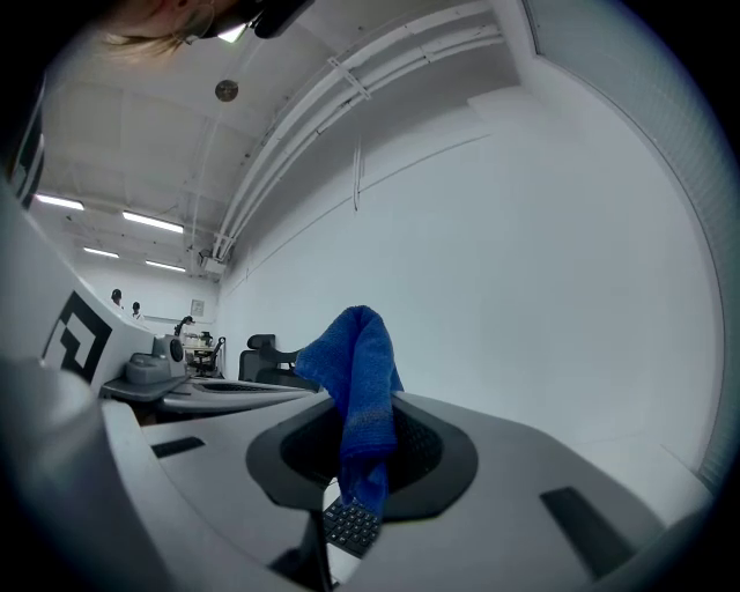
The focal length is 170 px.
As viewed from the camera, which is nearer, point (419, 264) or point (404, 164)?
point (419, 264)

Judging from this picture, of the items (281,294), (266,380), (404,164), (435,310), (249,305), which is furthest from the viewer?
(249,305)

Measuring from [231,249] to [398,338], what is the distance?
14.637ft

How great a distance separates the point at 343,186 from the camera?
1194mm

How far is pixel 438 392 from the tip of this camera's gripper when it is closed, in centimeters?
66.9

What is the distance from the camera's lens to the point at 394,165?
2.992 ft

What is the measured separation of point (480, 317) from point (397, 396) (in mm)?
625

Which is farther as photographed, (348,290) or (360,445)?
(348,290)

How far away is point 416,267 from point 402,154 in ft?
2.536

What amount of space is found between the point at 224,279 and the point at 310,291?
4.232 metres

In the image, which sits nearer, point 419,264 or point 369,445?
point 369,445

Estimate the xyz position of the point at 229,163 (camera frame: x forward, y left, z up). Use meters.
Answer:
(1.781, 2.056, 2.074)

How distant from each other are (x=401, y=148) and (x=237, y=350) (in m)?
3.358

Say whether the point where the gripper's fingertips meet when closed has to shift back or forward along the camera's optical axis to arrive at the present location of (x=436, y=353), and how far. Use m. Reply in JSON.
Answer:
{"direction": "forward", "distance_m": 0.555}

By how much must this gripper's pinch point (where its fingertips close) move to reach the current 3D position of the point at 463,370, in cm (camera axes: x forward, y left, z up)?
(47.9, -36.4, -20.1)

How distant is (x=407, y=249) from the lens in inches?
31.68

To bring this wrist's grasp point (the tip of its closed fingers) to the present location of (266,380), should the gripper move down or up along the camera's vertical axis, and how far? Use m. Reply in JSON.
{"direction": "down", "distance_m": 0.503}

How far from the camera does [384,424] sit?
74mm

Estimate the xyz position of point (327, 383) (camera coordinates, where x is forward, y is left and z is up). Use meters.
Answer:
(0.089, 0.022, -0.044)

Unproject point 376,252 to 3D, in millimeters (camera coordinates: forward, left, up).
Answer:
(922, -47, 270)

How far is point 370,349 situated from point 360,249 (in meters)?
0.960

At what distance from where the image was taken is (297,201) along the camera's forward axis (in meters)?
1.654

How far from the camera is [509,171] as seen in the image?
524 millimetres

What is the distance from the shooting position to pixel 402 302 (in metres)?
0.787

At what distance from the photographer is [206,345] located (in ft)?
11.784

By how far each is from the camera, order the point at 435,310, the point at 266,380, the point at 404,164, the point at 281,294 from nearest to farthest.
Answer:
1. the point at 435,310
2. the point at 404,164
3. the point at 266,380
4. the point at 281,294

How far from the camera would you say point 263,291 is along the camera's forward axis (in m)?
1.906
